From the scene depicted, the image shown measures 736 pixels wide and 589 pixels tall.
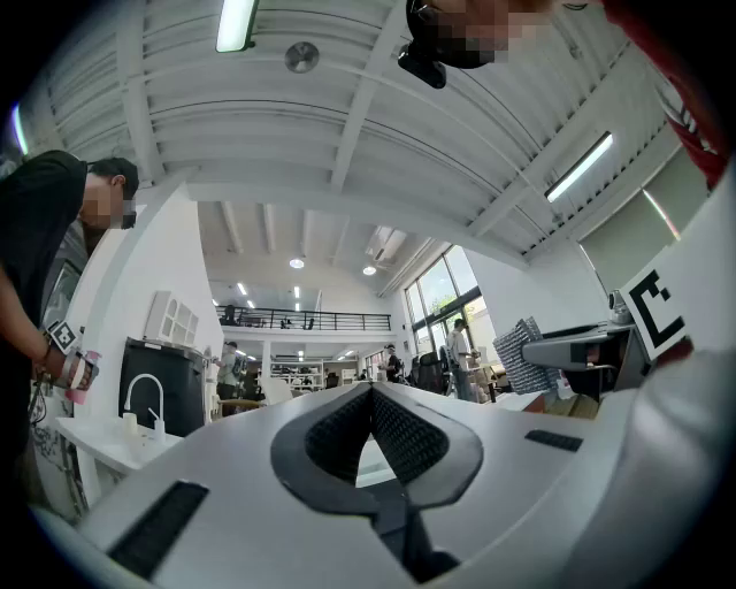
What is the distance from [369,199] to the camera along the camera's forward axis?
1485mm

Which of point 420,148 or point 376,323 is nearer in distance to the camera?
point 420,148

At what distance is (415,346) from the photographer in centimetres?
620.0

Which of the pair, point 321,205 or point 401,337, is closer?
point 321,205

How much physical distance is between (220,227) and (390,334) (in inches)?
289.92

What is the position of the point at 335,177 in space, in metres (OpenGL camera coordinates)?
(-0.274, 1.038, -1.305)

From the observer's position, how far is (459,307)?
4521mm

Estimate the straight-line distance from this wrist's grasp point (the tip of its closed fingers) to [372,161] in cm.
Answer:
171.4

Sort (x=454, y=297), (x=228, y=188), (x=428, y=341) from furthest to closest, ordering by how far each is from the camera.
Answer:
(x=428, y=341) > (x=454, y=297) > (x=228, y=188)

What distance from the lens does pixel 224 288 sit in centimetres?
554.8

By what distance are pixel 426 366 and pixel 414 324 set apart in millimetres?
4325

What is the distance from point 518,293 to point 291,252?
282.87 inches

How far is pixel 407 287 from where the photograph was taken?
6.742 meters

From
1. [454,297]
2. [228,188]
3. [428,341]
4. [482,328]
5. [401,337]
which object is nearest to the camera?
[228,188]

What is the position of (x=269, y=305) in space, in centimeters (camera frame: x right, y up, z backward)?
(-383.4, -26.2, -633.8)

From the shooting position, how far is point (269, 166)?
1.187 metres

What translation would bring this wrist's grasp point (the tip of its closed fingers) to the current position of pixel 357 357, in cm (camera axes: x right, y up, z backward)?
(-42.0, -232.2, -675.0)

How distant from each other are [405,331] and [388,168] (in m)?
5.797

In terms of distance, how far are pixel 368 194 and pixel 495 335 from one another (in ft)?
13.156

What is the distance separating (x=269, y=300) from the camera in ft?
20.555

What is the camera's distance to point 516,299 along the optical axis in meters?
2.858

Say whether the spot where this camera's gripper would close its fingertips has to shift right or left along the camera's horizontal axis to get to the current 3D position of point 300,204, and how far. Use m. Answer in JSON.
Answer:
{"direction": "left", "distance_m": 0.588}

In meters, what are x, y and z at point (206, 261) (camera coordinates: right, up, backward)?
(-6.027, 1.395, -5.100)

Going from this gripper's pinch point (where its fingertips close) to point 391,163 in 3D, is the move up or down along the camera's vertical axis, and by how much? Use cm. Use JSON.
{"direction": "up", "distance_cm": 125.3}

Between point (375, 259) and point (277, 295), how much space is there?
3991 millimetres

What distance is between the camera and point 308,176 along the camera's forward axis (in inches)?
51.37

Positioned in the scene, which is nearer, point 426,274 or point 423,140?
point 423,140
